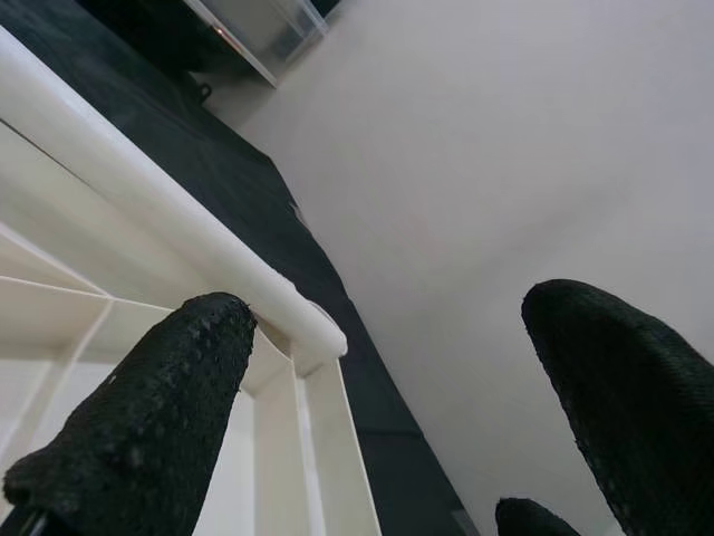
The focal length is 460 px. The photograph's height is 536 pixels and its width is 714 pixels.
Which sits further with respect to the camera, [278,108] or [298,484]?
[278,108]

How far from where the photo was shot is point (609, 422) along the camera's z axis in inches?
2.88

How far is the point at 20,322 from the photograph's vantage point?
16.4 cm

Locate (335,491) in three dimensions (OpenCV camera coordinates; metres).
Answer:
(-0.012, 0.118, 0.242)

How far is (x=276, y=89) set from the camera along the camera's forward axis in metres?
0.84

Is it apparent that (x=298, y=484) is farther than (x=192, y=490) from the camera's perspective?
Yes

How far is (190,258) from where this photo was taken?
0.814ft

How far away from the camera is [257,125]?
835 millimetres

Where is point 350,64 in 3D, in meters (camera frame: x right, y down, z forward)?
(-0.010, -0.360, 0.782)

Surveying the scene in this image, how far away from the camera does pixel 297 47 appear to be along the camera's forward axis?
32.61 inches

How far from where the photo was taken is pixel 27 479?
0.169 ft

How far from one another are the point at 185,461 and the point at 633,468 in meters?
0.07

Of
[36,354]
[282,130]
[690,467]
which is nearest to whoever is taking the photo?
[690,467]

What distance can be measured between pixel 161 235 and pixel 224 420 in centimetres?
17.0

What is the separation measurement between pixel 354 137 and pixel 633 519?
73.0 cm

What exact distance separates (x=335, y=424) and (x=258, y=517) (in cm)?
8.1

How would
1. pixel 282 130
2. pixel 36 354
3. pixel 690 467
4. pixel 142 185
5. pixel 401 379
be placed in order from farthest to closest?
1. pixel 282 130
2. pixel 401 379
3. pixel 142 185
4. pixel 36 354
5. pixel 690 467

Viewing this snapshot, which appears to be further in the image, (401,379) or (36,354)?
(401,379)

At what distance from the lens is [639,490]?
67mm

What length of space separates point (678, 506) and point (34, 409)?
179 millimetres

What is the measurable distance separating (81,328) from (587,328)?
0.18m

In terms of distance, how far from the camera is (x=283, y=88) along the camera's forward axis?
83.0 centimetres

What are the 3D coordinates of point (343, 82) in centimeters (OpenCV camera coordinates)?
(-2.4, -32.7, 77.9)
